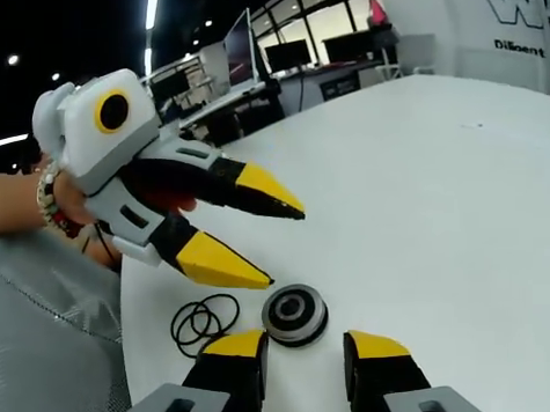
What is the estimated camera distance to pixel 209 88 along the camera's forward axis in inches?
139.43

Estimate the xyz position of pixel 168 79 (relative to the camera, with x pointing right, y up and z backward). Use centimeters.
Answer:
(-141.3, 161.2, -263.2)

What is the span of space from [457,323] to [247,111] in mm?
2538

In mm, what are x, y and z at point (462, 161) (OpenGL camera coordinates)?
(229, 58, -234)

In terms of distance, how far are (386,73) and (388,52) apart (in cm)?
23.4

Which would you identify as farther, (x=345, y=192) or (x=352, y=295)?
(x=345, y=192)

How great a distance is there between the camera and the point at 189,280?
0.753 ft

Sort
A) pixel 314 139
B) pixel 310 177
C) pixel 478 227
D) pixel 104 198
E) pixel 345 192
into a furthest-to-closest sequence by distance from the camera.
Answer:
pixel 314 139
pixel 310 177
pixel 345 192
pixel 478 227
pixel 104 198

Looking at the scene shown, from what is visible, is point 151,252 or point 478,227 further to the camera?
point 478,227

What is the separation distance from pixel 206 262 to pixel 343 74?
2077 mm

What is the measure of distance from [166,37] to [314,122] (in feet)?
13.866

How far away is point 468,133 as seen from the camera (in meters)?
0.285

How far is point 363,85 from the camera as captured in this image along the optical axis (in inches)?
71.87

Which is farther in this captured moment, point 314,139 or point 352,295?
point 314,139

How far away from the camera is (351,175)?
289 millimetres

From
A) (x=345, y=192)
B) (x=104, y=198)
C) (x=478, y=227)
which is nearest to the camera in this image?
(x=104, y=198)

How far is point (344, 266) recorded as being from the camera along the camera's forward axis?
0.181m

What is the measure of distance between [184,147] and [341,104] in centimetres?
56.6

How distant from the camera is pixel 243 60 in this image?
2.082 ft

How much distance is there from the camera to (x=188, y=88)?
2803mm

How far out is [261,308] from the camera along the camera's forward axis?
0.175 m

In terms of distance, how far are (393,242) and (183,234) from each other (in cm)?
15.7

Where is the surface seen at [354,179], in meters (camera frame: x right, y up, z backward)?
(0.094, 0.031, -0.278)
